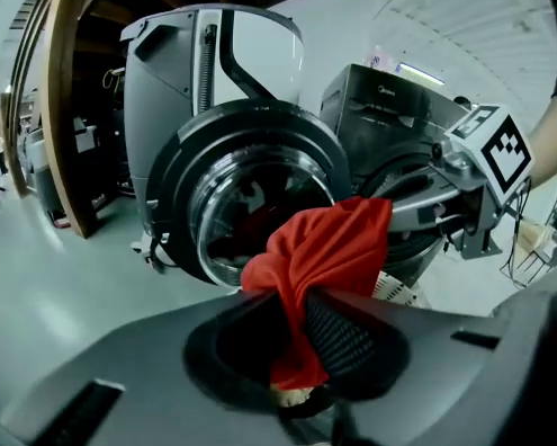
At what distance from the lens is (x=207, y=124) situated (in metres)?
0.23

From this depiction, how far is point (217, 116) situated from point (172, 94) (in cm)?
35.0

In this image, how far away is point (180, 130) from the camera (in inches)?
9.45

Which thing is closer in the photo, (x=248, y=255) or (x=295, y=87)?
(x=248, y=255)

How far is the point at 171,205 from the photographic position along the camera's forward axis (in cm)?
28.8

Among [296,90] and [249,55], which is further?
[296,90]

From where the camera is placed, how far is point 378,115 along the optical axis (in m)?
0.34

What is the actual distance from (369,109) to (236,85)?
0.39 meters

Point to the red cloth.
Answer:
[322,244]

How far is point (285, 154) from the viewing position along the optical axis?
276 mm

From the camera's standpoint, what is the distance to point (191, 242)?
334mm

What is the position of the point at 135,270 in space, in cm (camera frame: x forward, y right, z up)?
(73.7, -73.7, -26.4)

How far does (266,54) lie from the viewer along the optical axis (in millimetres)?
371

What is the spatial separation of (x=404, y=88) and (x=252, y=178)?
0.45 meters

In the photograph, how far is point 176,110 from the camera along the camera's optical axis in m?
0.42

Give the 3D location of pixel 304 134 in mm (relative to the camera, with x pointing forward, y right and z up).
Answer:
(285, 47, 163)

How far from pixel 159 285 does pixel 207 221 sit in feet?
2.39

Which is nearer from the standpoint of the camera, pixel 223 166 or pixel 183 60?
pixel 223 166
